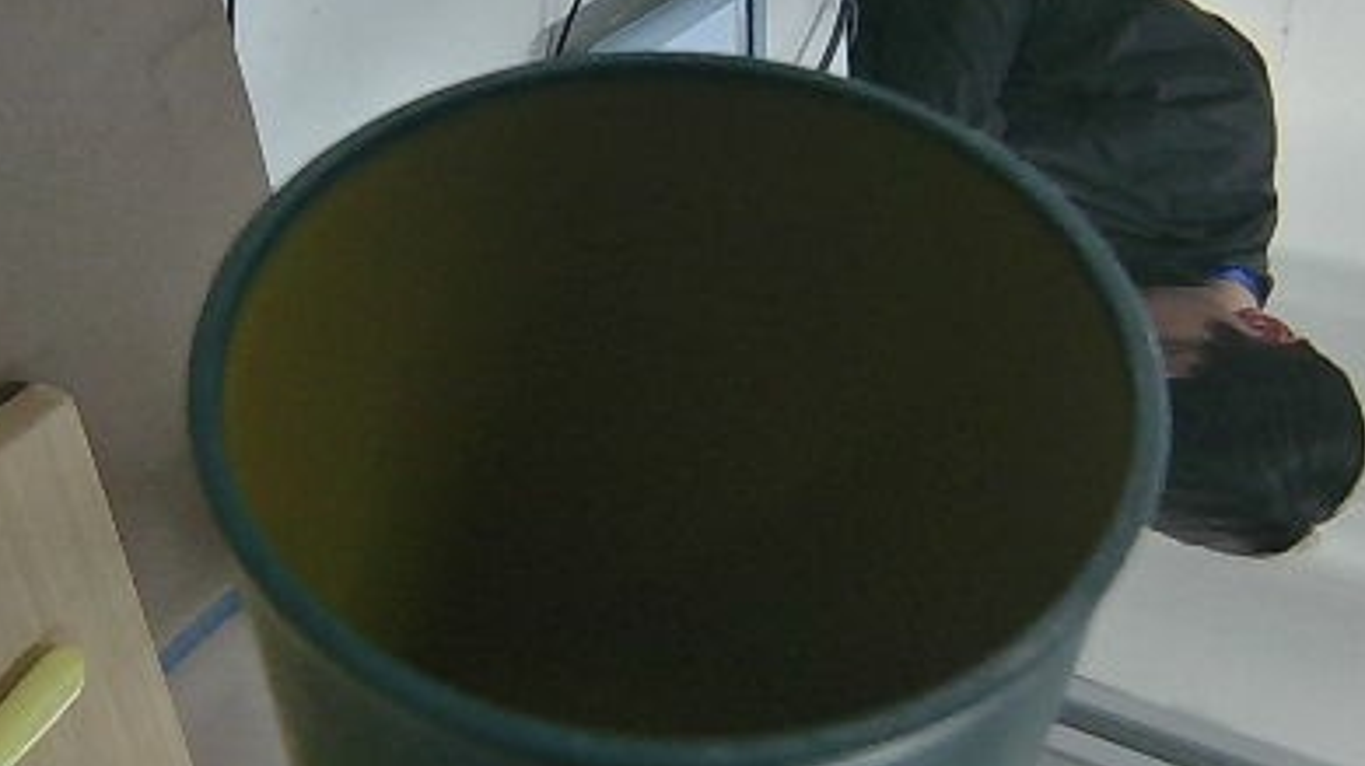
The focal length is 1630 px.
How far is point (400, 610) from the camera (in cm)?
18.6
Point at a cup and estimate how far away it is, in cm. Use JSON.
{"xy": [673, 704], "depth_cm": 20.2}
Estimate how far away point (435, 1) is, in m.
0.787
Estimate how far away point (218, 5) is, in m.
0.513
